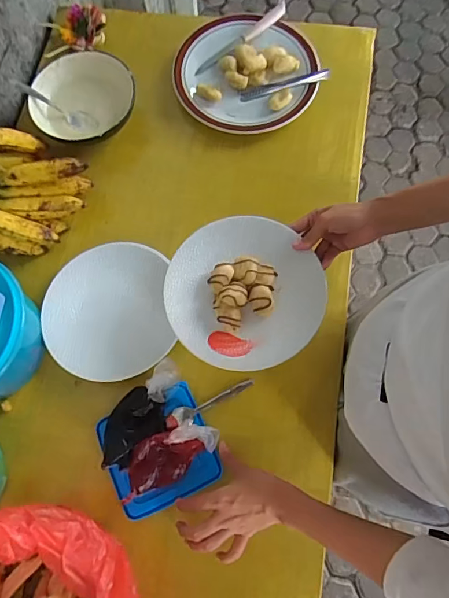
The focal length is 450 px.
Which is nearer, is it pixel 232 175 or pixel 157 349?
pixel 157 349

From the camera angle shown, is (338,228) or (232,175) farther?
(232,175)

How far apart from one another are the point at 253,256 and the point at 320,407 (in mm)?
228

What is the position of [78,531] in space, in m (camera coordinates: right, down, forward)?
(-0.156, 0.248, 0.481)

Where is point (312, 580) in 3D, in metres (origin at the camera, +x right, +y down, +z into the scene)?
(0.107, 0.342, 0.546)

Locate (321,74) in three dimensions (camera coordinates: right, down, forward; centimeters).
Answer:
(16.1, -37.3, 74.8)

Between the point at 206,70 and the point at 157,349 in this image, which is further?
the point at 206,70

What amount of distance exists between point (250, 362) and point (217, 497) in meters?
0.164

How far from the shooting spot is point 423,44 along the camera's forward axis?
5.936ft

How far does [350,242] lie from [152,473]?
387 mm

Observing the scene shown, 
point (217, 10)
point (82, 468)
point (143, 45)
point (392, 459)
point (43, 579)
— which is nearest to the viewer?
point (392, 459)

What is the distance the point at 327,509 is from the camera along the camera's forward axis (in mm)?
487

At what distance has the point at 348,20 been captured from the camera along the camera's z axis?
1.932 meters

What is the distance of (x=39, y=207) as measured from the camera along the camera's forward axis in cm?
68.5

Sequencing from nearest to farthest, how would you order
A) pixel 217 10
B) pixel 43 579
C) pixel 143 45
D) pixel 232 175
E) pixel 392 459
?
pixel 392 459
pixel 43 579
pixel 232 175
pixel 143 45
pixel 217 10

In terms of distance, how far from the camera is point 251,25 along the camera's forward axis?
80.4 cm

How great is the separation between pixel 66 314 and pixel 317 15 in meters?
1.883

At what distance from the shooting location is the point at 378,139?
1.674 metres

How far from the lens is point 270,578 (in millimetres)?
547

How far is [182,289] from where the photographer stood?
0.587 metres

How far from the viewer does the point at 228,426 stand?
0.598m

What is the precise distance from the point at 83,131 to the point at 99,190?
0.126 metres

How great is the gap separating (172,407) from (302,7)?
77.87 inches
